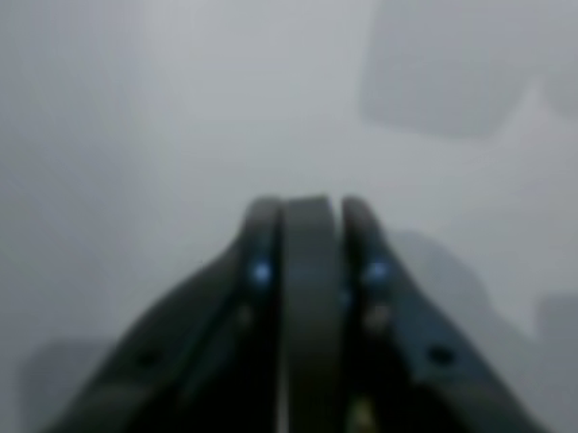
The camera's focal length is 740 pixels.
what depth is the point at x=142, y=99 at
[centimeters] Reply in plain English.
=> The depth of the point at x=142, y=99 is 14.7 centimeters.
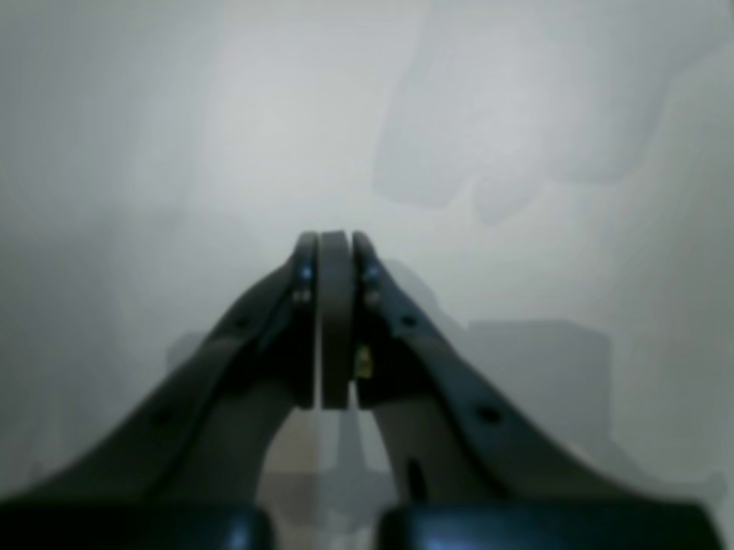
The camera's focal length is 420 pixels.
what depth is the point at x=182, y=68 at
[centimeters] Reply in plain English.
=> The depth of the point at x=182, y=68 is 14.0 centimeters.
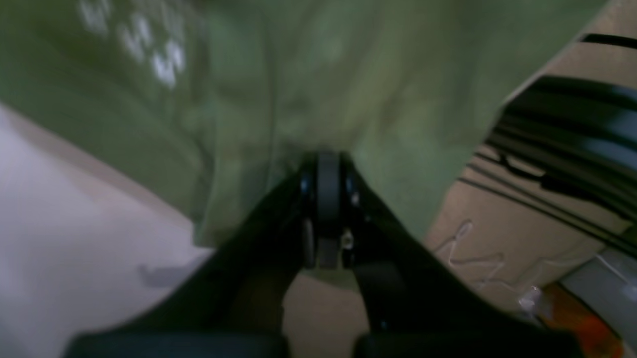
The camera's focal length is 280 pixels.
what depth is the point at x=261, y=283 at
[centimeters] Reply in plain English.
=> The depth of the point at x=261, y=283 is 7.0 centimeters.
